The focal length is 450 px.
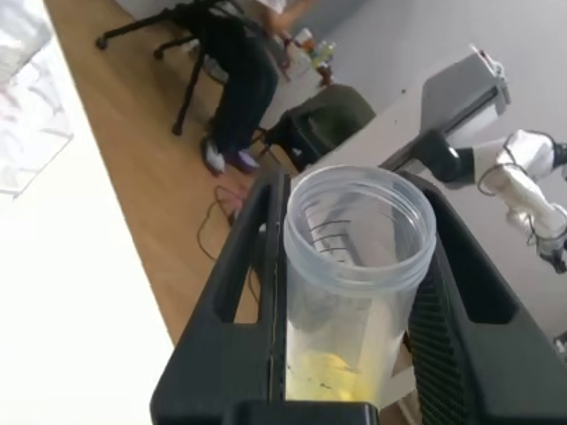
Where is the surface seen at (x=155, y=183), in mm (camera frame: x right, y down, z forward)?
(-521, -121, 1879)

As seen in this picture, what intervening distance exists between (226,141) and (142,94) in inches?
18.61

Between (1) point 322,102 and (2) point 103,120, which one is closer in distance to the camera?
(2) point 103,120

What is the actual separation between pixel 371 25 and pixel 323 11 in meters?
0.38

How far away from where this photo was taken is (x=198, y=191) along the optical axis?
83.12 inches

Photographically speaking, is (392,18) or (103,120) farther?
(392,18)

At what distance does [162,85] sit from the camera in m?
2.55

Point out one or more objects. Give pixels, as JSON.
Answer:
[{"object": "tube", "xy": [351, 286]}]

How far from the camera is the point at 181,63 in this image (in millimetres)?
3038

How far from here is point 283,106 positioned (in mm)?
3298

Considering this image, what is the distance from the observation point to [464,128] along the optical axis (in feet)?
5.92

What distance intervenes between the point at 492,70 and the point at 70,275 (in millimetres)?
1781

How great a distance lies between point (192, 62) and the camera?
324.5 centimetres

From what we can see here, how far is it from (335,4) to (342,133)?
124.8 centimetres

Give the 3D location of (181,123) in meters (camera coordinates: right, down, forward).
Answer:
(-0.509, -0.450, 2.303)

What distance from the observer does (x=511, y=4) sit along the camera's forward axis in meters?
2.90

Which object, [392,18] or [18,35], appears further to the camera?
[392,18]

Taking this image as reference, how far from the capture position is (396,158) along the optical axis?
1.85 m
